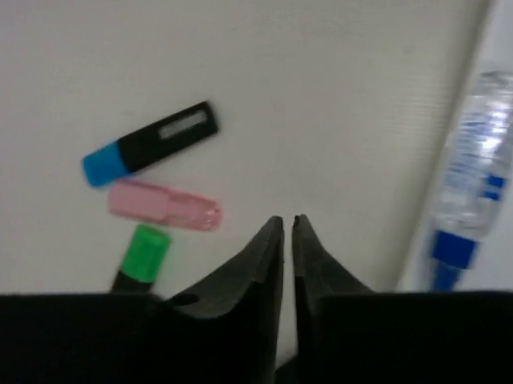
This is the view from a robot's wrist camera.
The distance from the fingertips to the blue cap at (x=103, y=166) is 18.9 centimetres.
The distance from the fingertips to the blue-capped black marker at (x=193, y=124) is 14.8 centimetres.
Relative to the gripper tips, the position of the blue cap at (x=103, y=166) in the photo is higher.
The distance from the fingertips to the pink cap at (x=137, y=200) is 16.6 centimetres.
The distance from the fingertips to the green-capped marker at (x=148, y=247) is 15.6 centimetres.
